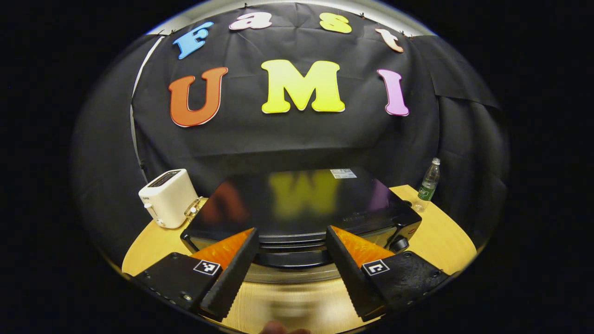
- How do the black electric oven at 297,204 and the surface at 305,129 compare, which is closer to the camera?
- the black electric oven at 297,204
